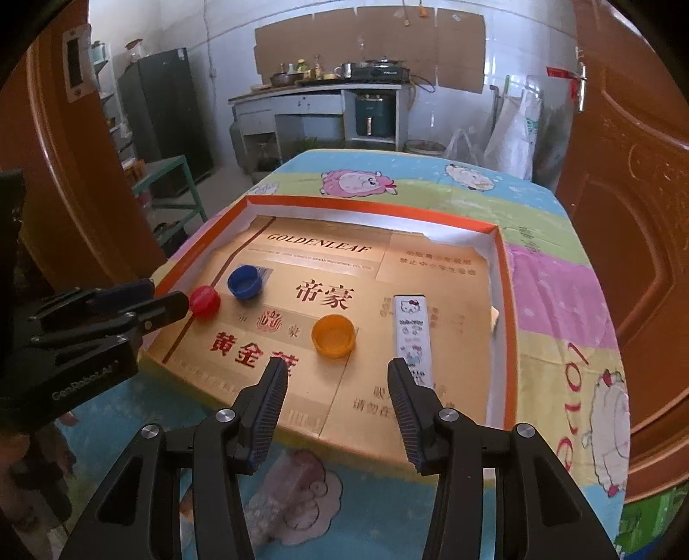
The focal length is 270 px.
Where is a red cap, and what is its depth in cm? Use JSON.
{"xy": [204, 300], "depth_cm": 21.4}
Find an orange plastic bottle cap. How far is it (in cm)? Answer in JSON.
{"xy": [333, 335], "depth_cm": 18.9}
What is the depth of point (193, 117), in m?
1.902
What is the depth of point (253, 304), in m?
0.222
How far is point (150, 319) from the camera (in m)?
0.124
